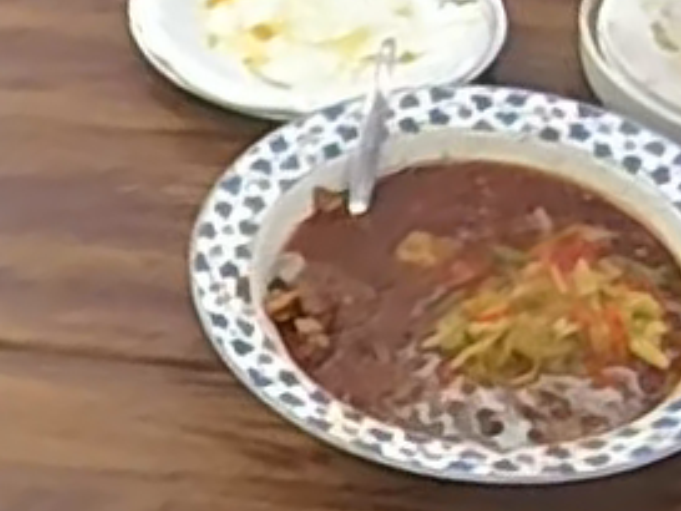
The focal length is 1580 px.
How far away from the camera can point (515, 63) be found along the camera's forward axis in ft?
4.28

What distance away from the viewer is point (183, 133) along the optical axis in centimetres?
121.8

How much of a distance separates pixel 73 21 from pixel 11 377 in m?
0.39

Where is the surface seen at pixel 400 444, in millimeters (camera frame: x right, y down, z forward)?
(34, 109, 905)

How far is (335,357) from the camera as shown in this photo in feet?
3.27

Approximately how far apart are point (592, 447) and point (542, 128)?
31.7cm

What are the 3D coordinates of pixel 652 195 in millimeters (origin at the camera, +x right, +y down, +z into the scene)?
(221, -43, 1112)

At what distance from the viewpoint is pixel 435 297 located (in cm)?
104.1

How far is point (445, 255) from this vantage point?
1.08 meters

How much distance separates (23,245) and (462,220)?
0.31 meters

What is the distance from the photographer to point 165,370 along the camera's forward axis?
1047mm

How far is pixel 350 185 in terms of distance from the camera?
1116 millimetres

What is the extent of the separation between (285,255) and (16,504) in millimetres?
238

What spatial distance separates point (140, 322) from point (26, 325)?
77 mm

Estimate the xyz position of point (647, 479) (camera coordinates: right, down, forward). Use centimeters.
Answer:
(19.5, 14.3, 99.2)

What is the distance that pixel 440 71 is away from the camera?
1253 mm

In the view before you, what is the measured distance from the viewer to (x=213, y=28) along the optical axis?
1.31m

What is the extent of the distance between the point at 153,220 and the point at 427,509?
311 millimetres
